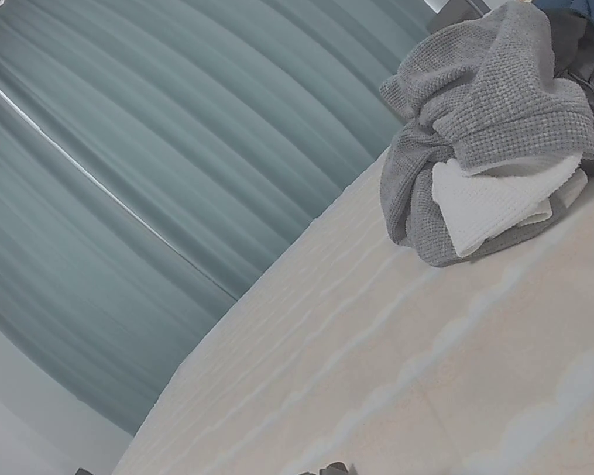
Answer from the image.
**Measure pixel (394, 381) to pixel (453, 196), straight line.
A: 0.50 meters
B: 0.13 meters
C: 0.98 meters
D: 0.26 meters**
B

**Depth-wise, how much farther is pixel (175, 64) than pixel (453, 196)?
A: 2.43 meters
B: 0.51 meters
C: 1.12 meters
D: 5.30 meters**
C

**Looking at this photo, what's the depth of pixel (419, 155)?
A: 0.26 meters
B: 0.17 meters**
A

**How much is the distance from pixel (419, 155) to pixel (366, 141)?
A: 0.80 meters
B: 0.55 meters
C: 1.18 meters**
C

**For this image, determine the depth of pixel (394, 381).
A: 0.27 meters
B: 0.16 meters**
B

**How far is pixel (127, 62) to pixel (146, 139)?
A: 0.41 meters
B: 1.41 meters
C: 0.62 meters
D: 0.93 meters**
A

